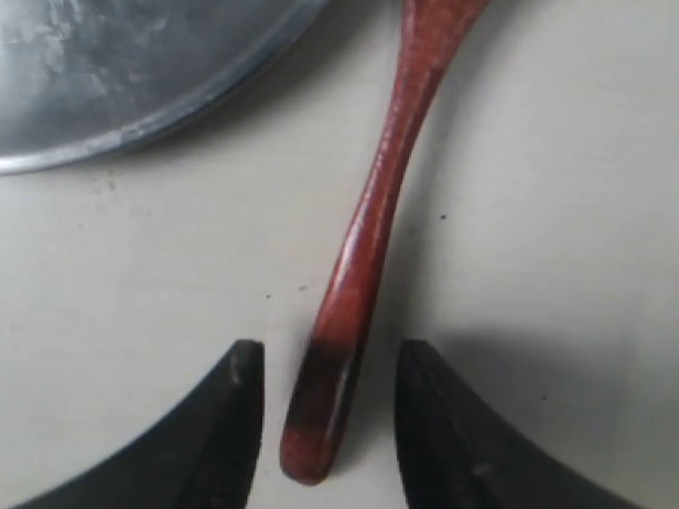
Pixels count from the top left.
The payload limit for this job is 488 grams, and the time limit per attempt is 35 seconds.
> what depth is the spot at <636, 23> at
Roughly is fine.
The camera is 121 millimetres from the spot at <636, 23>.
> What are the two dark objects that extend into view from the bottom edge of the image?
Black gripper fingers
> What is the distance between the camera and the wooden spoon seen at <370, 236>? Roughly is fine.
Depth: 118 millimetres.
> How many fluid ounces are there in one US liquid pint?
There are 16 US fluid ounces in one US liquid pint.
> What distance is the spot at <159, 221> from the camera at? Roughly is fine.
About 133 millimetres from the camera.
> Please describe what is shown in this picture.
A reddish-brown utensil with a long handle lies on a pale surface between two black gripper fingers, with part of a rounded grey metal object at the upper left.
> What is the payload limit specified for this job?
488 grams
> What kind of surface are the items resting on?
The items are resting on a pale, flat surface with small dark specks.
